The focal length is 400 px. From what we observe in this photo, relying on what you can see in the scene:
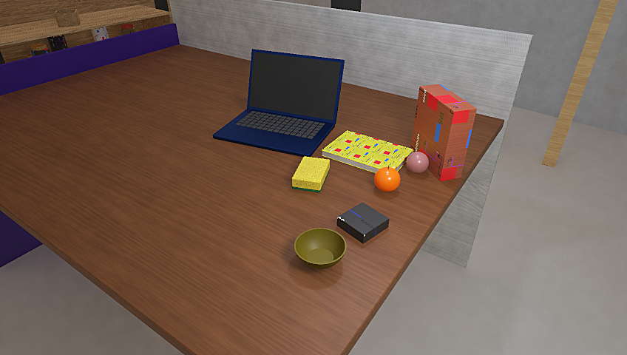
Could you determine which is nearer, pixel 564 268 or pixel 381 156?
pixel 381 156

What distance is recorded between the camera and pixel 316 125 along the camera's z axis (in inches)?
49.97

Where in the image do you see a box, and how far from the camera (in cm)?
(443, 130), 97.5 cm

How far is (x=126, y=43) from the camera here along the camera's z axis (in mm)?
1863

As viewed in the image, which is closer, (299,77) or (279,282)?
(279,282)

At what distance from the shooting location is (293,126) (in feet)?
4.153

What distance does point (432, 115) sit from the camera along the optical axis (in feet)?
3.317

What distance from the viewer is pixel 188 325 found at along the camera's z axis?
67.3cm

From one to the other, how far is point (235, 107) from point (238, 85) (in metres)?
0.217

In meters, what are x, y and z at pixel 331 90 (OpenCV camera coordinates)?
(0.057, -0.272, 1.264)

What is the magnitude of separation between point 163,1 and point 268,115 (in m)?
1.405

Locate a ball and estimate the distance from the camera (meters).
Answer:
(417, 162), 1.022 meters

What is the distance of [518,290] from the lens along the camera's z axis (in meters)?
1.600

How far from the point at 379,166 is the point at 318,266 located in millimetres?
403

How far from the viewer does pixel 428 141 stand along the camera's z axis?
1052mm

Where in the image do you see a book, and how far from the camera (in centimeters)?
[367, 152], 111.5 centimeters

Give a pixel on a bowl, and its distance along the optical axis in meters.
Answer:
(320, 248), 0.820 meters

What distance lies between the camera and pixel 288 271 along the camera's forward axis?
0.774m

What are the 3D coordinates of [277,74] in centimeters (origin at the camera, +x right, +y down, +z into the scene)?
(-11.7, -33.7, 131.8)

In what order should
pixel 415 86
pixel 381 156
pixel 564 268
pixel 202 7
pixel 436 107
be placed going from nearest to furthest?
pixel 436 107 < pixel 381 156 < pixel 415 86 < pixel 564 268 < pixel 202 7

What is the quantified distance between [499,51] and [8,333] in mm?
1928
